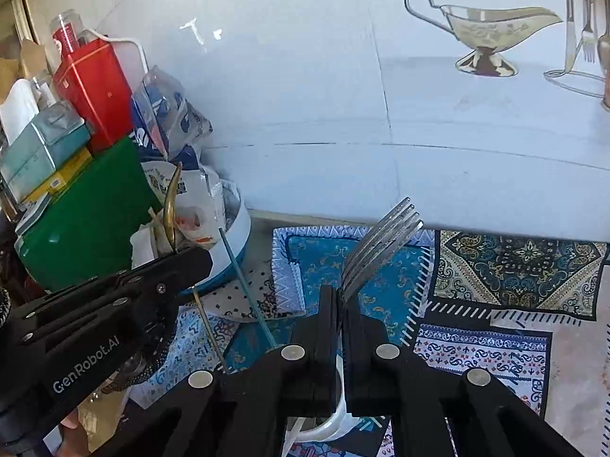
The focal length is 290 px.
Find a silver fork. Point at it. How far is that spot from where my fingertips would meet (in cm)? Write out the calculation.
Where the fingertips would meet: pixel (334, 302), depth ≈ 12.9 cm
Silver fork: pixel (383, 246), depth ≈ 10.6 cm
Forward = object depth − fingertip depth = 10.6 − 12.9 = -2.3 cm
Right of the fingertips ≈ 1.8 cm
Down from the fingertips ≈ -2.8 cm
Straight-line distance = √(forward² + right² + down²) = √((-2.3)² + 1.8² + (-2.8)²) = 4.0 cm
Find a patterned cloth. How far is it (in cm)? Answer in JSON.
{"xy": [506, 288], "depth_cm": 32.4}
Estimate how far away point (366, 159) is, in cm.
32.9
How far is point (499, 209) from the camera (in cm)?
29.7
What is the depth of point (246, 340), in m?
0.36
